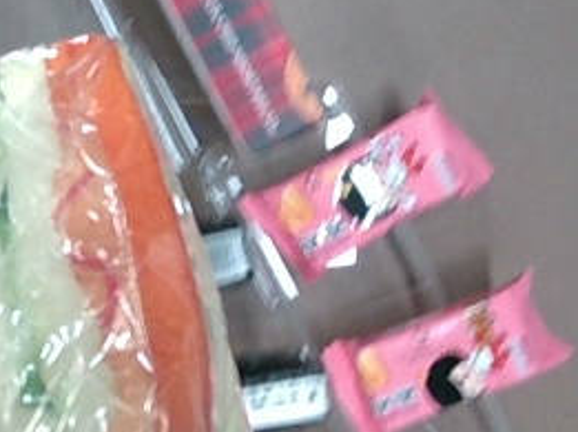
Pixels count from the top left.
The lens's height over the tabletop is 0.506 meters.
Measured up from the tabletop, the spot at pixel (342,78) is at 0.000 meters.
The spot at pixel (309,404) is 0.143 meters above the tabletop.
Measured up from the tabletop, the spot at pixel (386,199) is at 0.067 meters.
